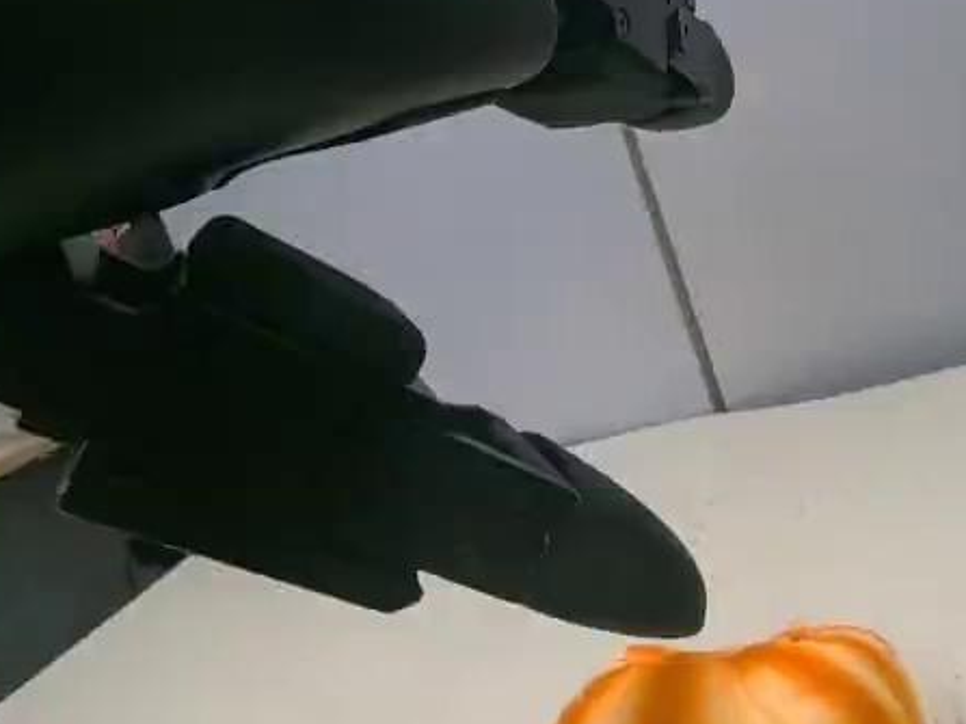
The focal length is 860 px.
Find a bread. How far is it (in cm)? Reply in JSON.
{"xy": [742, 722], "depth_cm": 22.7}
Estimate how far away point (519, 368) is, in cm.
61.4
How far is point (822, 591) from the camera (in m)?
0.360
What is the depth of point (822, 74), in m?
0.518
